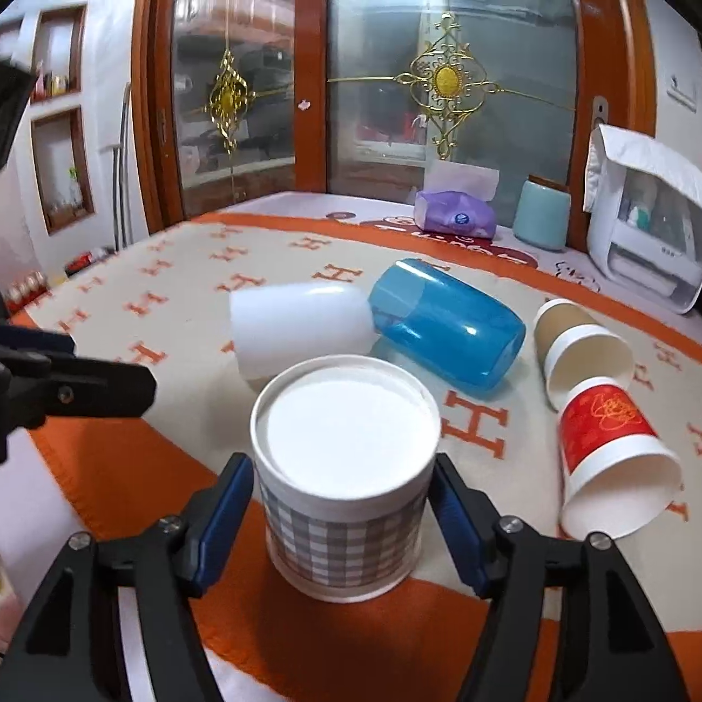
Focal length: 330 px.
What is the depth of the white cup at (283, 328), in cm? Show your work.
Physical size ≈ 8.9 cm
Edges: (232, 337), (371, 314)
Size in pixels = √((371 - 232)² + (337 - 314)²) = 141 px
Distance from the camera = focal length × physical size / size in pixels = 330 × 8.9 / 141 = 20.8 cm
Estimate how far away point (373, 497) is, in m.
0.074
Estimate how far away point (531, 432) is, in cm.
18.7
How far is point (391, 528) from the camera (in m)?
0.086
